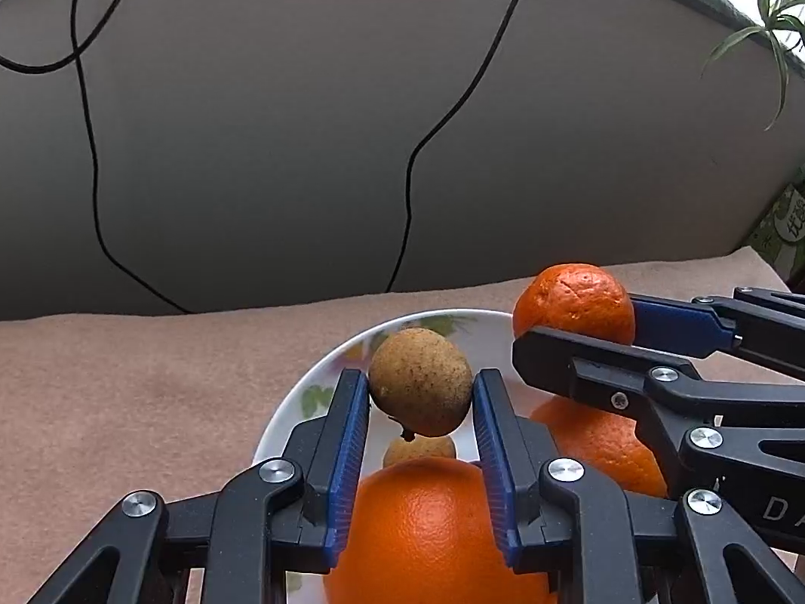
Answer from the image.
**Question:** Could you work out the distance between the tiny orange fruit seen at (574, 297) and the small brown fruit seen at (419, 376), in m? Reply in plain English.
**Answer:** As the crow flies, the tiny orange fruit seen at (574, 297) to the small brown fruit seen at (419, 376) is 0.056m.

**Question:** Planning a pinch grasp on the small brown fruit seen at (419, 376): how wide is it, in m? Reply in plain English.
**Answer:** Side to side, the width of the small brown fruit seen at (419, 376) is about 0.029m.

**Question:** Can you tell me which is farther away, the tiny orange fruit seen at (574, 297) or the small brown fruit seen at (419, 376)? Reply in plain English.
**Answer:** Of the tiny orange fruit seen at (574, 297) and the small brown fruit seen at (419, 376), the camera is farther from the tiny orange fruit.

